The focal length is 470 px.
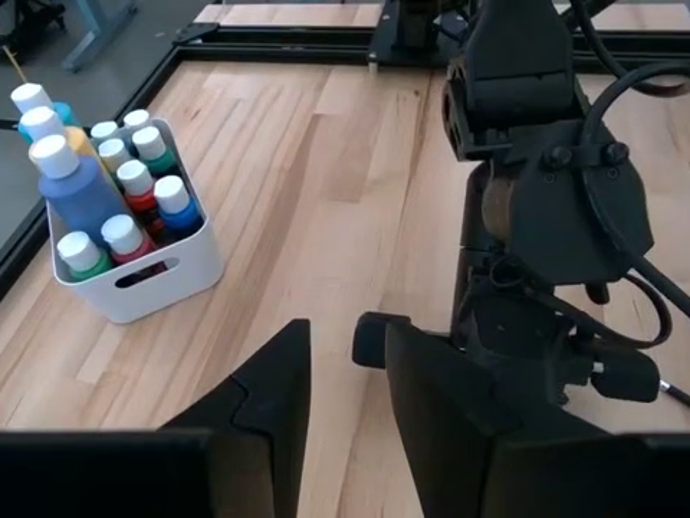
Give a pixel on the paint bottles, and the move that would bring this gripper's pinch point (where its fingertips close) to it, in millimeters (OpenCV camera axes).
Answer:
(76, 187), offset (-212, -76, 239)

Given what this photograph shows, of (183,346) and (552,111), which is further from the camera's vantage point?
(183,346)

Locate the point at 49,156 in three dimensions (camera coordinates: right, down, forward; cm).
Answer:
(-22.5, -7.8, 33.6)

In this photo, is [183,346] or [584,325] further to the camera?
[183,346]

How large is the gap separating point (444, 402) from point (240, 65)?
2.380 ft

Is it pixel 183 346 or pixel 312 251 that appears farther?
pixel 312 251

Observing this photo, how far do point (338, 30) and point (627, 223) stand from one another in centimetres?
59.8

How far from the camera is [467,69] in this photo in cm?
27.5

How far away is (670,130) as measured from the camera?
1.797 feet

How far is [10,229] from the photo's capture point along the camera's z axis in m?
1.720

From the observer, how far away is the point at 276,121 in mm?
608

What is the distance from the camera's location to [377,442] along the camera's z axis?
0.354 metres

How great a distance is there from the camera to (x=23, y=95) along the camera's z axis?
1.260 ft

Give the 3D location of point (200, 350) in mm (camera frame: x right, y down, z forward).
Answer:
(-130, 82, 409)

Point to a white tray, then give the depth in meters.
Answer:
(155, 281), 0.402 meters

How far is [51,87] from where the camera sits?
2.345 m

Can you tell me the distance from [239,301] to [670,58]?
0.606 meters

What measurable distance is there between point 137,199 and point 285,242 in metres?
0.150

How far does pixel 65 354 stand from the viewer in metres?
0.413
